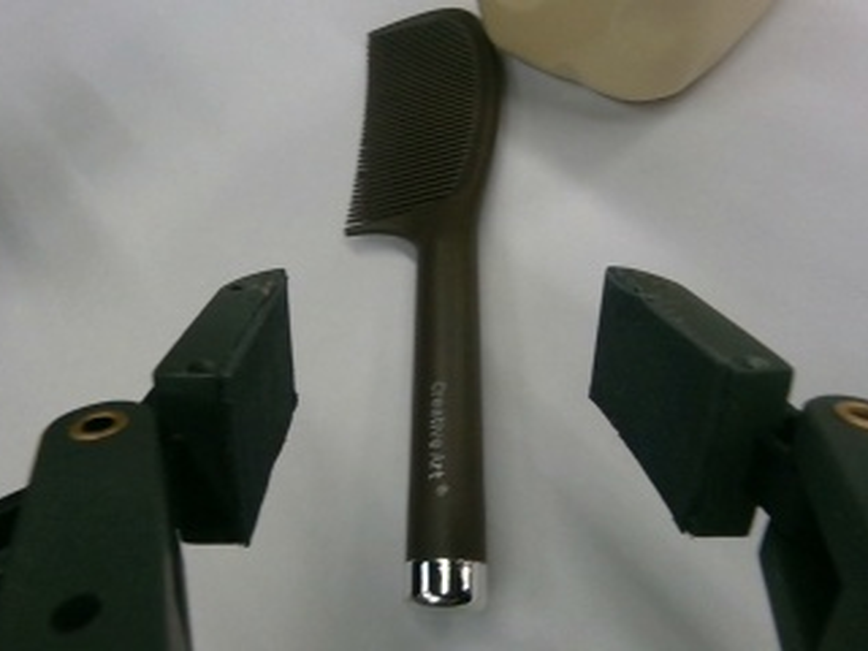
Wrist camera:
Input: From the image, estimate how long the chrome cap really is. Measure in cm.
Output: 1.5
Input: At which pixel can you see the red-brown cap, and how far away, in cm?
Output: No red-brown cap in this image.
